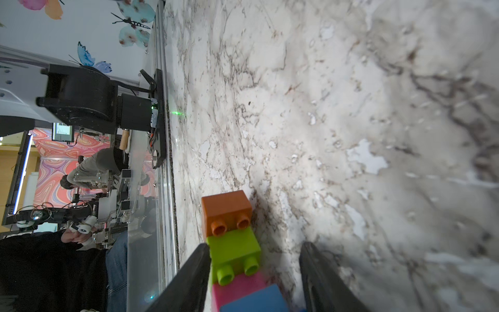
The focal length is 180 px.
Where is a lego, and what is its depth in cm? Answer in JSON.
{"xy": [227, 210], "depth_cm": 11.3}
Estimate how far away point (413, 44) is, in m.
0.07
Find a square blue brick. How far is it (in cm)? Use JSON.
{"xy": [266, 300], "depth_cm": 8.7}
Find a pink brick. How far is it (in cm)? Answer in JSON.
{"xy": [245, 285], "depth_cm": 10.0}
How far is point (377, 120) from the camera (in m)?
0.08
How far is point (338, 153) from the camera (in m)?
0.09
